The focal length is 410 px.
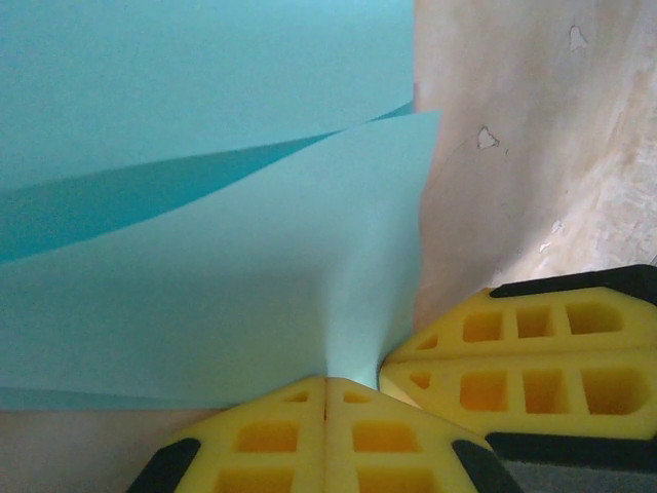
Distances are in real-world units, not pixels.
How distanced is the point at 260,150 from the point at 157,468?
48 millimetres

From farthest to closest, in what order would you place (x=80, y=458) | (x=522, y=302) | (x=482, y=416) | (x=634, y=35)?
(x=634, y=35) → (x=522, y=302) → (x=482, y=416) → (x=80, y=458)

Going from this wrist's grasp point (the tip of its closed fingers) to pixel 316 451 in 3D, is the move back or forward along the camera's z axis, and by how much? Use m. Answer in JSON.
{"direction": "back", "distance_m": 0.033}

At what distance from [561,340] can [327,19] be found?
80 millimetres

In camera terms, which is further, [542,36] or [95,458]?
[542,36]

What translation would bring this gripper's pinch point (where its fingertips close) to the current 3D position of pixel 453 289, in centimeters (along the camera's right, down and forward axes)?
(3.9, -2.2, 2.9)

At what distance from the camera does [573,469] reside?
0.067 m

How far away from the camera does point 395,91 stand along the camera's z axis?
7.9 centimetres

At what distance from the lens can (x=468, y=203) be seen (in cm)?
11.2

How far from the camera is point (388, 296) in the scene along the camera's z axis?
9.8 centimetres

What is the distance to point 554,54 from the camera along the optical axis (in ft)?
0.389

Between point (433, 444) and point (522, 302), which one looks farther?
point (522, 302)

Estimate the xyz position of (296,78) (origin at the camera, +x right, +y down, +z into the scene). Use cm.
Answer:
(-0.4, -2.7, 6.3)

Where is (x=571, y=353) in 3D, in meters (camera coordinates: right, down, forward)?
(0.052, 0.022, 0.084)

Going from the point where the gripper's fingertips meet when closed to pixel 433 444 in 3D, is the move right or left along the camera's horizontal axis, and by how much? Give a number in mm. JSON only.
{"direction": "right", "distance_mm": 17}

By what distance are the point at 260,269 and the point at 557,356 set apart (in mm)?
65

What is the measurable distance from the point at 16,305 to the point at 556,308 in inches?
4.09

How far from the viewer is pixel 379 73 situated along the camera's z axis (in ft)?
0.244

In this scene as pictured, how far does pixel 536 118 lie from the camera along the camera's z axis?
0.124 m

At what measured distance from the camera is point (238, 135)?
0.194ft

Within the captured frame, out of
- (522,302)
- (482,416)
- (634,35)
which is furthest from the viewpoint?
(634,35)

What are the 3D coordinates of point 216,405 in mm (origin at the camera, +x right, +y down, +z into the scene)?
(-19, 28, 73)

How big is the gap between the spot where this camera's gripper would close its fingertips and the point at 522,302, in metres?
0.055

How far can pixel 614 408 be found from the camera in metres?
0.080

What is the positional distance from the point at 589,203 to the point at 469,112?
128mm

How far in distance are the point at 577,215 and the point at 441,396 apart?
13.7 cm

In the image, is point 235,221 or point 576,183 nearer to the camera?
point 235,221
